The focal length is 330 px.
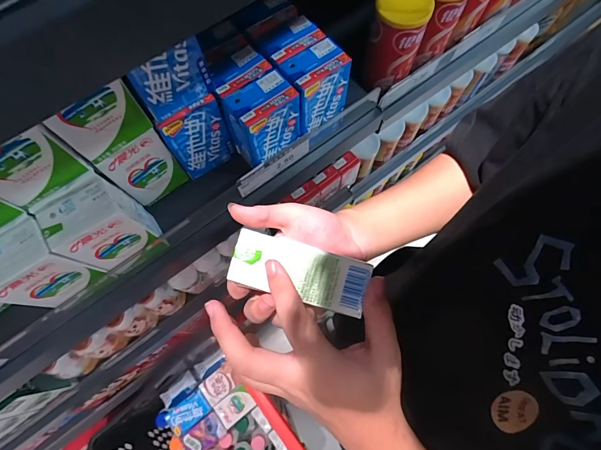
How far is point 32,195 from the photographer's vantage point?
0.891 ft

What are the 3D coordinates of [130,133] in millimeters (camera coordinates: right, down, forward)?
(-154, -83, 296)

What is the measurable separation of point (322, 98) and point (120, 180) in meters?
0.23

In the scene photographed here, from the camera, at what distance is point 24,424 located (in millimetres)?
552

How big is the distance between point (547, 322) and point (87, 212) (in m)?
0.35

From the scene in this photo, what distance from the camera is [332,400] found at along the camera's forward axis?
0.755 feet

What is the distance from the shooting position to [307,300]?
24.5cm

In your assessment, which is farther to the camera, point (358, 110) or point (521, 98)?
point (358, 110)

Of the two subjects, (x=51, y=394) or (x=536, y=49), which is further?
(x=536, y=49)

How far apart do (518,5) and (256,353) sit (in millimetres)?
611

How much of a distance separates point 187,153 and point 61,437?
924mm

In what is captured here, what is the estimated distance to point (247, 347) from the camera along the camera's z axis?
0.23m

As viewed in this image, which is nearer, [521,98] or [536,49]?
[521,98]

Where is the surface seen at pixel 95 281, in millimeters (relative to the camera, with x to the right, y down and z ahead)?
(-219, 61, 349)

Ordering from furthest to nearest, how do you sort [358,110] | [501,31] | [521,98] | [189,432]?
1. [189,432]
2. [501,31]
3. [358,110]
4. [521,98]

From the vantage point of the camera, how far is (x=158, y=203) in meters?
0.39

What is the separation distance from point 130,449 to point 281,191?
3.173ft

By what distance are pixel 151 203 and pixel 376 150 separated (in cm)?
42.6

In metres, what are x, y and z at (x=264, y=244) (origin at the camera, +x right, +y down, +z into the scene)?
(-0.027, 0.014, 0.247)

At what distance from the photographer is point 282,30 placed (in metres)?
0.34

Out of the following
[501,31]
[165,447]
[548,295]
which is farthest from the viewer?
[165,447]

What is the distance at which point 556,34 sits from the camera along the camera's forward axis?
86.8 cm

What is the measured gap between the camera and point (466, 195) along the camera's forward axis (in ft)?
1.17
